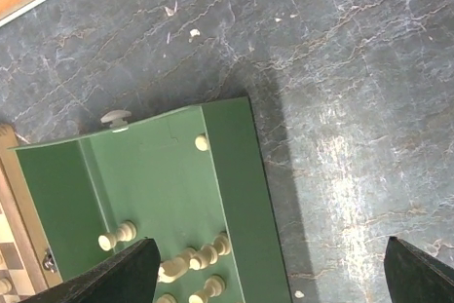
If the gripper sweeps from the far left of the camera view to the far right, does it pass the pale pawn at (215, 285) before or after passing its current position? Answer: Before.
With the camera's rightward direction counted as positive, is the sideways correction the gripper needs to line up with the pale pawn negative or positive? Answer: Negative.
